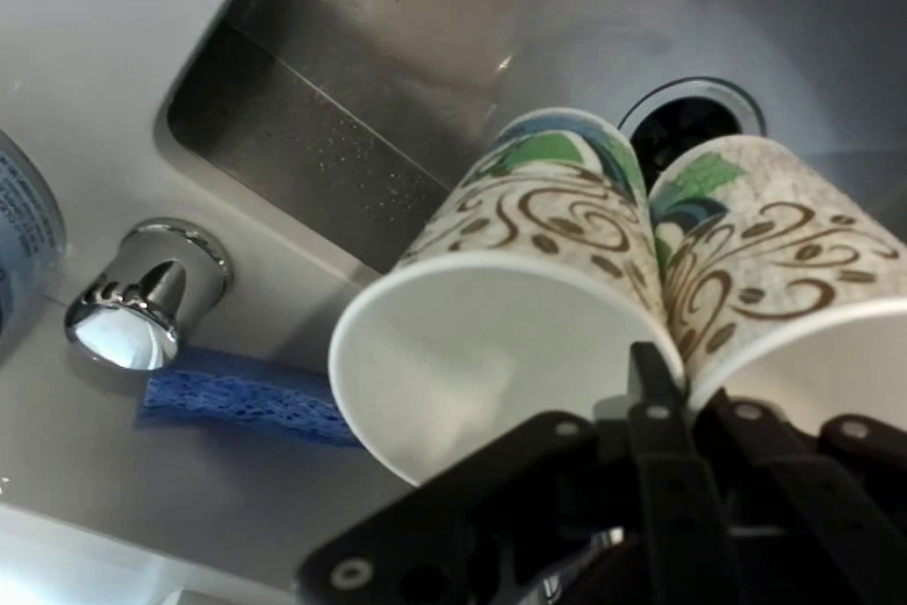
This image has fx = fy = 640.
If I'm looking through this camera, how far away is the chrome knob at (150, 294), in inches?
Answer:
~10.0 in.
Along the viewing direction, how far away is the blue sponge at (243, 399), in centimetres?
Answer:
~28.3 cm.
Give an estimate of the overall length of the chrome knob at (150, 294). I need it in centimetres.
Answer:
~6.8 cm.
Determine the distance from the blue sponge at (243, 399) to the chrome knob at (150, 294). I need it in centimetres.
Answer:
~5.8 cm.
